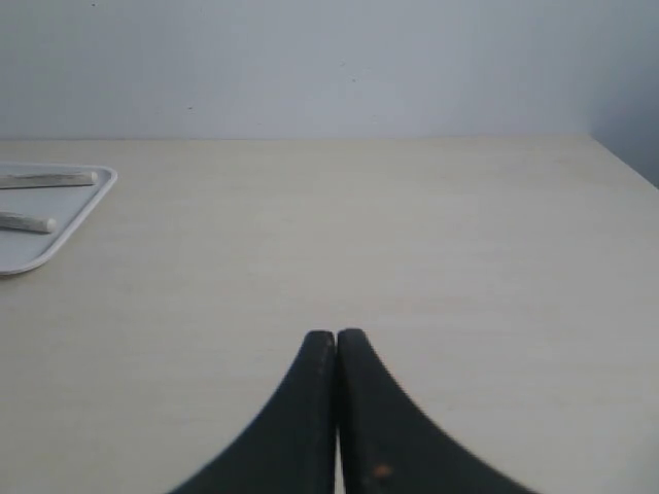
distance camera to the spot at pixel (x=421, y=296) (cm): 41.6
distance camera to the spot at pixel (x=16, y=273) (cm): 42.3
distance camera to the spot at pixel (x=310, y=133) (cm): 68.0
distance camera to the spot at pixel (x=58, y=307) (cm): 39.2
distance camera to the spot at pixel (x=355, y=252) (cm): 46.6
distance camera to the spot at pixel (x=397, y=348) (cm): 36.8
